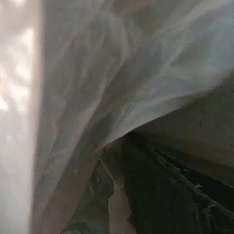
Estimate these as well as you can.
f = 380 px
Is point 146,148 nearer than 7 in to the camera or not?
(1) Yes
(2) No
(1)
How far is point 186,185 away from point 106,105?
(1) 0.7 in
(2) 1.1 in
(2)
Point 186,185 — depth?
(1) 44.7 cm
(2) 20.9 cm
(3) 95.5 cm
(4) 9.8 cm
(4)
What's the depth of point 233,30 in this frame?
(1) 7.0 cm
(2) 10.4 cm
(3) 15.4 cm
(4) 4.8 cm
(2)
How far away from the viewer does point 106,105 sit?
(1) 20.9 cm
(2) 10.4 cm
(2)
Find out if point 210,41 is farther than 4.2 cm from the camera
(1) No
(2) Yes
(2)
